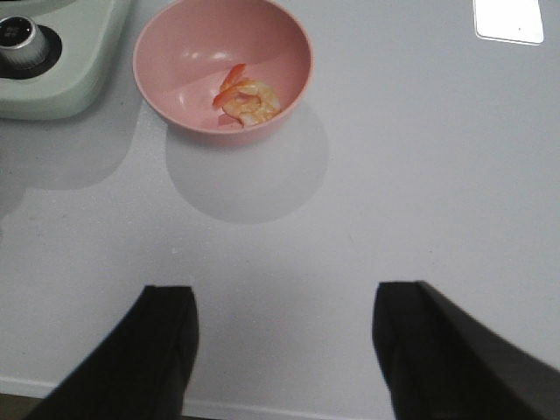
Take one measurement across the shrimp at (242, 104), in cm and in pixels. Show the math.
Actual size ≈ 3.9 cm
Edges: (232, 117), (262, 82)
Size in the image = √((262 − 232)² + (117 − 82)²) = 46 px
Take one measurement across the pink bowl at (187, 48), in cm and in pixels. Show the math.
Actual size ≈ 12.9 cm
Edges: (134, 72), (311, 72)
Size in the image = 311 − 134 = 177 px
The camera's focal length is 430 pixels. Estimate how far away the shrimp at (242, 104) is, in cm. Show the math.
Distance from the camera = focal length × actual size ÷ size in the image = 430 × 3.9 ÷ 46 = 36.5 cm
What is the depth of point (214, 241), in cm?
32.8
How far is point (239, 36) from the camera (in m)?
0.368
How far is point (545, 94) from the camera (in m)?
0.394
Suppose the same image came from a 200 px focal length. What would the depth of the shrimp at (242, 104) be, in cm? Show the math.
Distance from the camera = focal length × actual size ÷ size in the image = 200 × 3.9 ÷ 46 = 17.0 cm
